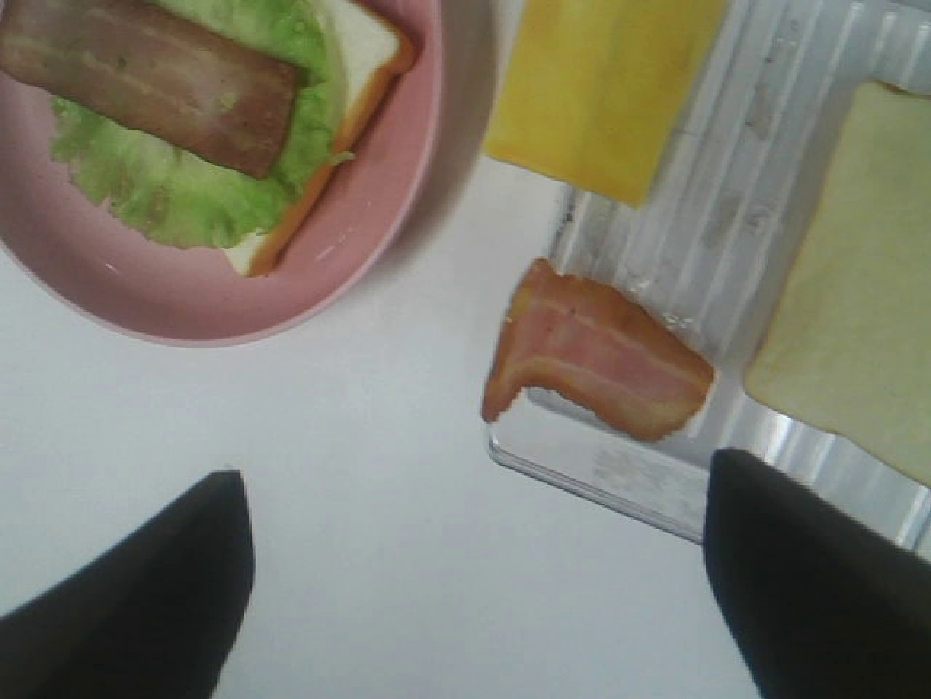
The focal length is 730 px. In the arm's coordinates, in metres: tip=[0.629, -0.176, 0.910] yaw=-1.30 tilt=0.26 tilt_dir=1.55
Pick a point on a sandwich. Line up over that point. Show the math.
Sandwich: at (208, 152)
Where the gripper would land: (549, 324)
Offset right in the picture ≈ -0.127 m
Offset up in the picture ≈ 0.048 m
Picture right, in the arm's axes = (cos(yaw), sin(yaw)) = (cos(-1.30), sin(-1.30)) = (0.267, -0.964)
Picture up, in the arm's axes = (-sin(yaw), cos(yaw)) = (0.964, 0.267)
Move = offset right × picture right + offset up × picture up = -0.127 × (0.267, -0.964) + 0.048 × (0.964, 0.267) = (0.012, 0.135) m
Target = tip + move = (0.629, -0.176) + (0.012, 0.135) = (0.641, -0.041) m
Length of the move = √(0.012² + 0.135²) = 0.136 m
Lined up already (within 0.02 m)? 0.136 ≥ 0.02, so no
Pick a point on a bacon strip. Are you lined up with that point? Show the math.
Bacon strip: at (576, 341)
Where the gripper would land: (549, 324)
Offset right in the picture ≈ 0.006 m
Offset up in the picture ≈ -0.014 m
Picture right, in the arm's axes = (cos(yaw), sin(yaw)) = (cos(-1.30), sin(-1.30)) = (0.267, -0.964)
Picture up, in the arm's axes = (-sin(yaw), cos(yaw)) = (0.964, 0.267)
Move = offset right × picture right + offset up × picture up = 0.006 × (0.267, -0.964) + (-0.014) × (0.964, 0.267) = (-0.012, -0.010) m
Target = tip + move = (0.629, -0.176) + (-0.012, -0.010) = (0.617, -0.186) m
Length of the move = √((-0.012)² + (-0.010)²) = 0.016 m
Lined up (within 0.02 m)? 0.016 < 0.02, so yes
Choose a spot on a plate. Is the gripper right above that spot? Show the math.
Plate: at (147, 290)
Where the gripper would land: (549, 324)
Offset right in the picture ≈ -0.167 m
Offset up in the picture ≈ -0.009 m (measured parallel to the ground, though from here the point appears above the landing spot)
Picture right, in the arm's axes = (cos(yaw), sin(yaw)) = (cos(-1.30), sin(-1.30)) = (0.267, -0.964)
Picture up, in the arm's axes = (-sin(yaw), cos(yaw)) = (0.964, 0.267)
Move = offset right × picture right + offset up × picture up = -0.167 × (0.267, -0.964) + (-0.009) × (0.964, 0.267) = (-0.053, 0.159) m
Target = tip + move = (0.629, -0.176) + (-0.053, 0.159) = (0.576, -0.017) m
Length of the move = √((-0.053)² + 0.159²) = 0.168 m
Lined up (within 0.02 m)? 0.168 ≥ 0.02, so no
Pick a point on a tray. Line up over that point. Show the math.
Tray: at (703, 255)
Where the gripper would land: (549, 324)
Offset right in the picture ≈ 0.048 m
Offset up in the picture ≈ 0.014 m
Picture right, in the arm's axes = (cos(yaw), sin(yaw)) = (cos(-1.30), sin(-1.30)) = (0.267, -0.964)
Picture up, in the arm's axes = (-sin(yaw), cos(yaw)) = (0.964, 0.267)
Move = offset right × picture right + offset up × picture up = 0.048 × (0.267, -0.964) + 0.014 × (0.964, 0.267) = (0.026, -0.043) m
Target = tip + move = (0.629, -0.176) + (0.026, -0.043) = (0.655, -0.219) m
Length of the move = √(0.026² + (-0.043)²) = 0.050 m
Lined up already (within 0.02 m)? 0.050 ≥ 0.02, so no
